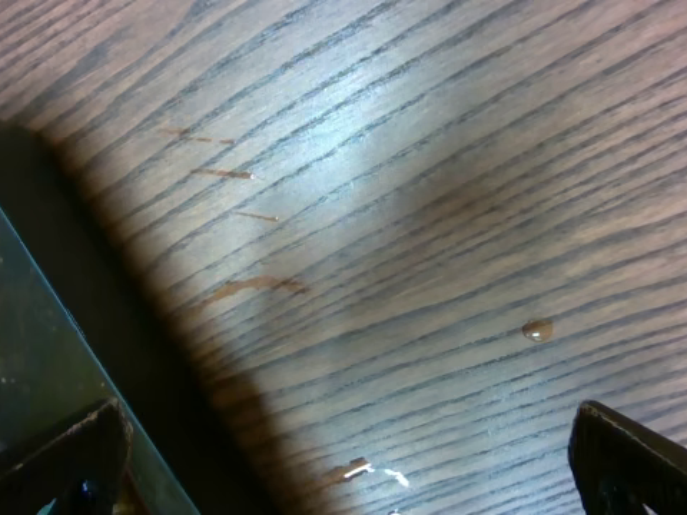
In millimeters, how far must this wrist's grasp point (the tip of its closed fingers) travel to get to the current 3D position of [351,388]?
73

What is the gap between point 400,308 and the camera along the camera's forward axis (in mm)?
158

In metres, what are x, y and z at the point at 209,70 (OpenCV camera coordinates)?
(-0.043, -0.060, 0.148)

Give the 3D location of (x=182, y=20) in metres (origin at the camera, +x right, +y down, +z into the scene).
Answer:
(-0.051, -0.075, 0.145)

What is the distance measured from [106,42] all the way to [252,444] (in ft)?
0.49

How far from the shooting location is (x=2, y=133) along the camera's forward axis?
136mm

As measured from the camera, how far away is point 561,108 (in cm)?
13.8

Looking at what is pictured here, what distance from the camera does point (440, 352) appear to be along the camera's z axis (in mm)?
160

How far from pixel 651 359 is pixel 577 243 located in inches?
1.88

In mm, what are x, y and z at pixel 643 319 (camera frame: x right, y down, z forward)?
(98, 20, 149)

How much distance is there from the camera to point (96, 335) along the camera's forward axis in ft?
0.43

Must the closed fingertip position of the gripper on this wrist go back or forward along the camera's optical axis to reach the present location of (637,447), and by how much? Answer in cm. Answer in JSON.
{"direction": "back", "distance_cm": 2.2}

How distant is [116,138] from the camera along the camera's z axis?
156 millimetres

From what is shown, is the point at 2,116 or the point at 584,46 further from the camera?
the point at 2,116

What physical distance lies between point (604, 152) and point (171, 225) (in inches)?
5.60

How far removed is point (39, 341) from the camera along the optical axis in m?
0.17

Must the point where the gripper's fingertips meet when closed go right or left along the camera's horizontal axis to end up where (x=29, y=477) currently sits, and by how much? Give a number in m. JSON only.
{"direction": "left", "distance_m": 0.047}

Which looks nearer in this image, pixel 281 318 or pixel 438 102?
pixel 438 102

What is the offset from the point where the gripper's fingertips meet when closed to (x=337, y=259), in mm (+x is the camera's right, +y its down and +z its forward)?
(-3, -34, 62)

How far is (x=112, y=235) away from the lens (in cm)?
16.4

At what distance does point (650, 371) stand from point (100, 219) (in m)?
0.20

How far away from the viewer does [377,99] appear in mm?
144

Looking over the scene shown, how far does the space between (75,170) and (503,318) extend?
0.15 metres

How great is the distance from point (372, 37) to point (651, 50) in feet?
0.27
